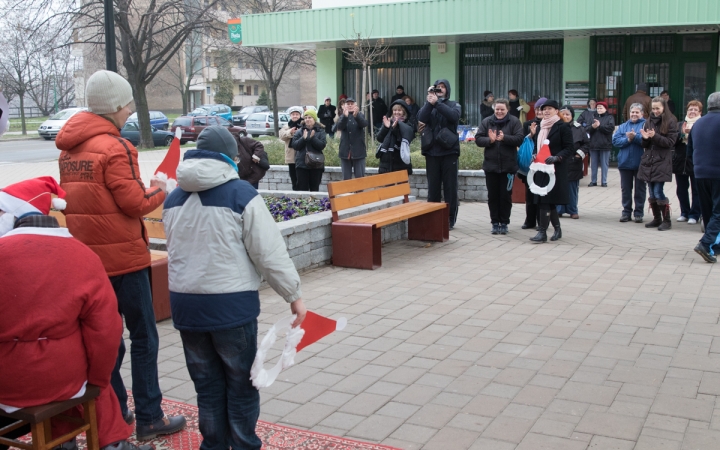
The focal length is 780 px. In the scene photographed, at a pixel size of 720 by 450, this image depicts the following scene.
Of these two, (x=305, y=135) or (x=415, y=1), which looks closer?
(x=305, y=135)

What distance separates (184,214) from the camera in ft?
11.7

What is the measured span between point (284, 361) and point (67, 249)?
1107mm

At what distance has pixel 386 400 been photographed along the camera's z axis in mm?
4785

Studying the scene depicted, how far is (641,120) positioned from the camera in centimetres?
1133

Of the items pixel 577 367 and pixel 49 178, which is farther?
pixel 577 367

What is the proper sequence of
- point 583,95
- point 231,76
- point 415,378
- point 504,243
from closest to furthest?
point 415,378 → point 504,243 → point 583,95 → point 231,76

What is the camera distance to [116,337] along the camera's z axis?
3.46 metres

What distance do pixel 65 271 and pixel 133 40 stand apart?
94.2ft

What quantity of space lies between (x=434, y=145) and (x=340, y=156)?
2878mm

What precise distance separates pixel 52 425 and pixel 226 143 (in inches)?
60.2

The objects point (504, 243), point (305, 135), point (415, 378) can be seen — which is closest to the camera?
point (415, 378)

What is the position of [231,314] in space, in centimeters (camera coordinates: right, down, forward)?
(-57, 40, 347)

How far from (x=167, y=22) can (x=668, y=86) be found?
23389mm

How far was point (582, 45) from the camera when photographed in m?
20.6

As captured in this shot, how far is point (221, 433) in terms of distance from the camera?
3.65m

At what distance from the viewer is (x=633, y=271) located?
27.1ft

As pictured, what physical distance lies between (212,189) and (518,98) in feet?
58.0

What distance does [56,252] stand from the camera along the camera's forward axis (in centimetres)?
330

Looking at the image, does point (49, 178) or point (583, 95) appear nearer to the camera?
point (49, 178)

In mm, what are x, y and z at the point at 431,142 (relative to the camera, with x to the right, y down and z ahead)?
(956, -1103, 10438)

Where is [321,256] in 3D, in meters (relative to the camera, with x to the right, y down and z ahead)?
(-0.42, 0.35, 8.61)

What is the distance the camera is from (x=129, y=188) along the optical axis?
13.2 ft
